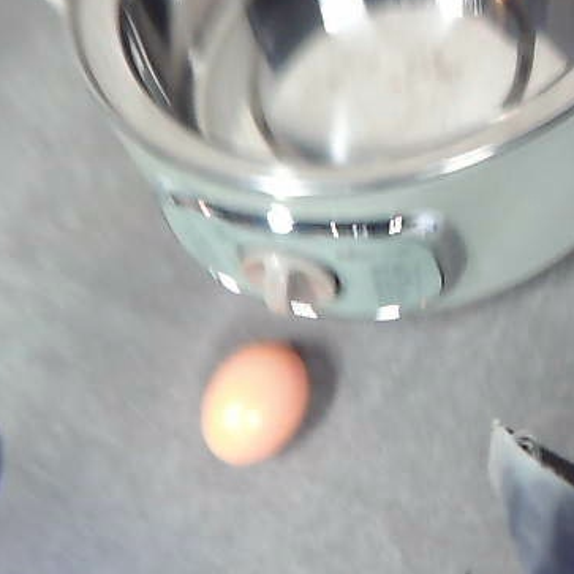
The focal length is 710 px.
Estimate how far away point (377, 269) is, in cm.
25.4
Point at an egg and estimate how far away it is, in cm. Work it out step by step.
Position in the image: (255, 404)
Edge pixels: (255, 343), (255, 462)
Size in pixels = 462 - 343 = 119 px
Actual size ≈ 5.3 cm
Distance = focal length * actual size / size in pixels = 710 * 5.3 / 119 = 31.6 cm
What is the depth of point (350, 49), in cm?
38.0
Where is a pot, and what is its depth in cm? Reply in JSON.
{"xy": [378, 122], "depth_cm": 35.7}
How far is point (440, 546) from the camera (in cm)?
30.2
